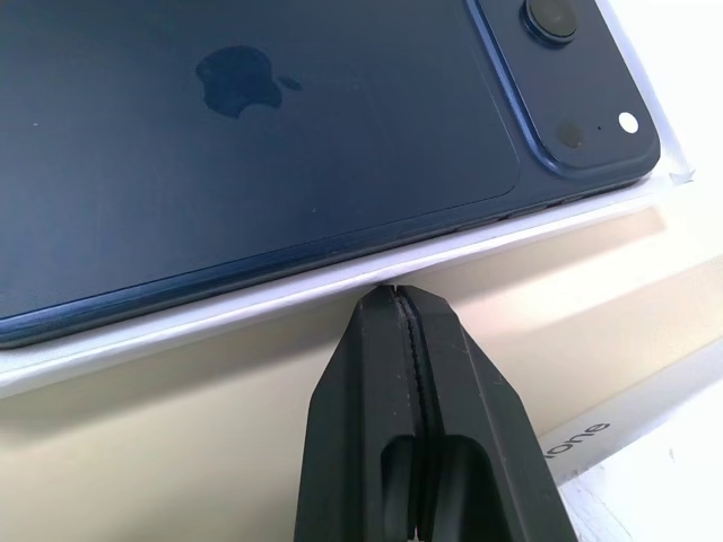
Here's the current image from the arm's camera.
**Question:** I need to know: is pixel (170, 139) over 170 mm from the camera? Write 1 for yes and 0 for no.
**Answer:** 0

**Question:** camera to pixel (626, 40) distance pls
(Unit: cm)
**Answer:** 13.5

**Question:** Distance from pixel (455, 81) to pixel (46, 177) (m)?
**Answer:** 0.085

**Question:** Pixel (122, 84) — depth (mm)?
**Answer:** 82

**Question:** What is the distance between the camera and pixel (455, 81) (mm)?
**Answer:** 103

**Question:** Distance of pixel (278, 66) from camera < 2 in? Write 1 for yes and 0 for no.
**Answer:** 0

